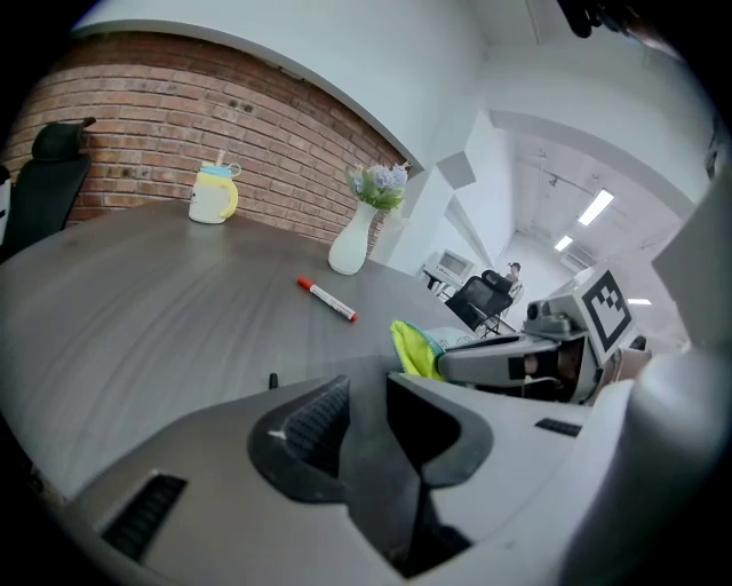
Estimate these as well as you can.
depth of the surface at (224,366)
Roughly is fine. -> 14 centimetres
How far is the surface at (472,200) from me, looking through this camera? Roughly is fine. -> 176 centimetres
How much farther from the viewer is the surface at (413,230) than the surface at (302,267)? Roughly is fine. -> 87 centimetres
